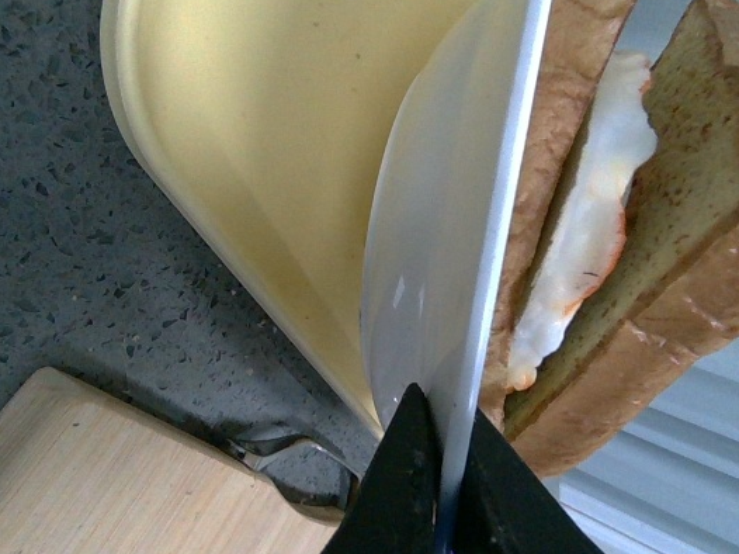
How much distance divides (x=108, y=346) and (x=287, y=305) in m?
0.05

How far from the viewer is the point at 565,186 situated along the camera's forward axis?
110 millimetres

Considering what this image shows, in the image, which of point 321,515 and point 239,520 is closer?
point 239,520

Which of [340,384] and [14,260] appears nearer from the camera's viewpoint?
[14,260]

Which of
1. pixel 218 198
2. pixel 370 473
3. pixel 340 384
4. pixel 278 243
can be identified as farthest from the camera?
pixel 340 384

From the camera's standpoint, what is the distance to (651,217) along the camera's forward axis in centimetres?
11.0

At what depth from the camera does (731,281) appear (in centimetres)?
9.3

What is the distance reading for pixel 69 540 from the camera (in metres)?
0.12

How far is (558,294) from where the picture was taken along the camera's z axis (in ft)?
0.37

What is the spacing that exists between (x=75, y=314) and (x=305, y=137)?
73 millimetres

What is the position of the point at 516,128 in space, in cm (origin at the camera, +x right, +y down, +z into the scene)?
(1.9, -1.9, 7.2)

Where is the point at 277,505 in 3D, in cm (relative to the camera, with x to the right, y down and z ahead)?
(-3.0, 7.5, 18.2)

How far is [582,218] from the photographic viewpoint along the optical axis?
11.1cm

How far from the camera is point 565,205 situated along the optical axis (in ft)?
0.36

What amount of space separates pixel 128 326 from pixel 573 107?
0.11m

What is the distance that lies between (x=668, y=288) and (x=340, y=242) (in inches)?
4.05

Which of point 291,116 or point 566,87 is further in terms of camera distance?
point 291,116

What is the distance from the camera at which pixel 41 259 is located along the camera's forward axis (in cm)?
11.6

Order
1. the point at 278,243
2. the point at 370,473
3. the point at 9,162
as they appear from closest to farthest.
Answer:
1. the point at 370,473
2. the point at 9,162
3. the point at 278,243

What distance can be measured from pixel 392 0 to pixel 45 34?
9.9cm

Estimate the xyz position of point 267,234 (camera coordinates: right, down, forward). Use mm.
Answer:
(-27, -11, 148)

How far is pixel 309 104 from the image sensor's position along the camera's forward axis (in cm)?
15.2

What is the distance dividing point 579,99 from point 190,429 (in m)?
0.13
